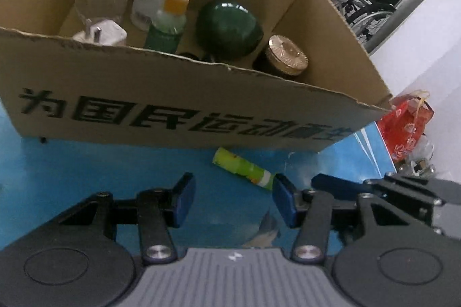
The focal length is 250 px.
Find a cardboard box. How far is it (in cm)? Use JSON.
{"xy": [163, 99], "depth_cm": 14.0}
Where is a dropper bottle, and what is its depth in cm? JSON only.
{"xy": [171, 21], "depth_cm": 20.8}
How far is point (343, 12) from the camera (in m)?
1.308
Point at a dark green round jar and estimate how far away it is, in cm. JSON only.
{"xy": [228, 28], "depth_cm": 27.0}
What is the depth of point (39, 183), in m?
0.145
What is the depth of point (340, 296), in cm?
4.2
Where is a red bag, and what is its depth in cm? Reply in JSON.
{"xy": [407, 122], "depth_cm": 97.5}
